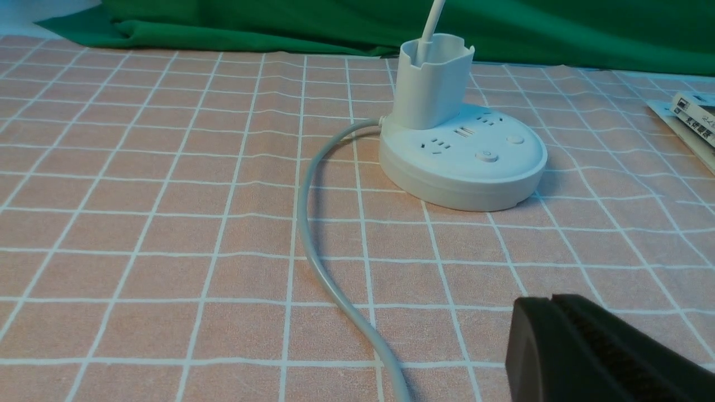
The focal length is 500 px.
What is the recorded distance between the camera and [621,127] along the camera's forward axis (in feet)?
1.621

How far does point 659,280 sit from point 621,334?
270mm

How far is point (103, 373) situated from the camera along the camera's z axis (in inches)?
9.57

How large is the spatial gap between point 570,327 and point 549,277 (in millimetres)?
238

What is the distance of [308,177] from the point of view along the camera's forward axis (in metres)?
0.372

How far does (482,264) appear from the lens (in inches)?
12.87

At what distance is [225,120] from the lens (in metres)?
0.450

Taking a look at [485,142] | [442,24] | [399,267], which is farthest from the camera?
[442,24]

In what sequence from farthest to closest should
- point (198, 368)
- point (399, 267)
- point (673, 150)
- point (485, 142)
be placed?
point (673, 150) → point (485, 142) → point (399, 267) → point (198, 368)

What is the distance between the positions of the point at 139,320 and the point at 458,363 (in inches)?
6.70

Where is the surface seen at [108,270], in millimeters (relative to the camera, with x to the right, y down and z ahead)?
(-147, 37, 296)

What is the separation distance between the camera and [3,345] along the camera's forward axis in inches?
9.84

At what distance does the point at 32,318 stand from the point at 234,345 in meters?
0.107

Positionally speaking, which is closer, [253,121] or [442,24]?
[253,121]

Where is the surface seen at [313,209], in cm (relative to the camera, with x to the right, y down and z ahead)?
(-3.3, 0.2, 35.9)

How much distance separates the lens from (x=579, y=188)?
408 millimetres

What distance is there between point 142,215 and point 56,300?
80 millimetres

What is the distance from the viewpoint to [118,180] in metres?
0.367

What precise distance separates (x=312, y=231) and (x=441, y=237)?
0.088m

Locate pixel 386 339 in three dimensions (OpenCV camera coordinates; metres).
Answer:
(0.014, 0.072, 0.273)

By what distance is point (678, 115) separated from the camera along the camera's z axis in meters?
0.492

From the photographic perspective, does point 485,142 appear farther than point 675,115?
No

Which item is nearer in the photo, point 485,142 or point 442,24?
point 485,142
